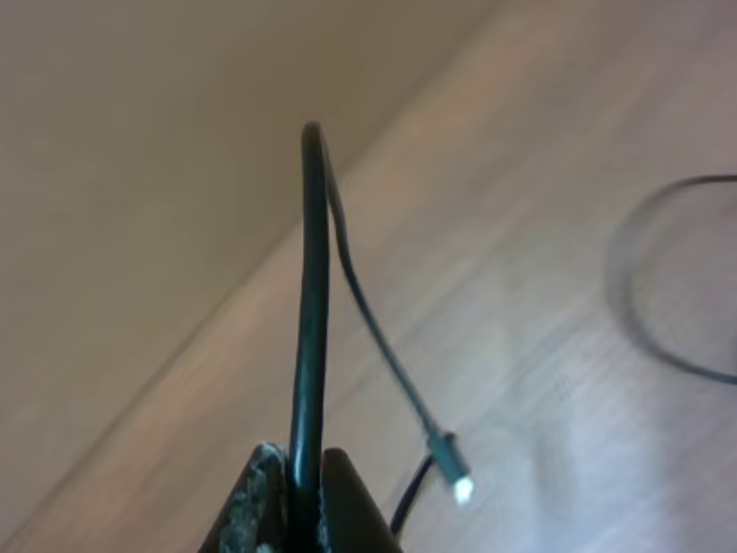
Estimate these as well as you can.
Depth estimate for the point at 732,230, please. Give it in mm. 442mm or so.
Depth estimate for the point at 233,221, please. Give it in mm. 544mm or so.
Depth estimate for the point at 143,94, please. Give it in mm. 402mm or so.
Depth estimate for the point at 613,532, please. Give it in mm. 422mm or so.
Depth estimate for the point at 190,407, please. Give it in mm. 594mm or so.
